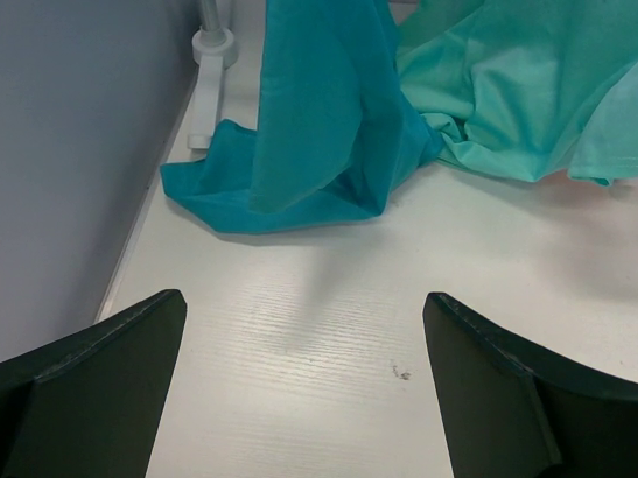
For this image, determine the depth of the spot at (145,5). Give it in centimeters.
Looks like 51.8 cm.

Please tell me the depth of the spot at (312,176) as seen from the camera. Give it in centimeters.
Roughly 33.7 cm.

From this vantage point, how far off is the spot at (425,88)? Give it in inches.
20.3 in.

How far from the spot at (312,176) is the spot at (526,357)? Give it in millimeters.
263 mm or so.

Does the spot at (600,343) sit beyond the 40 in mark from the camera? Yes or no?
no

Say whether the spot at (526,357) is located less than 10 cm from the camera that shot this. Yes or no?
yes

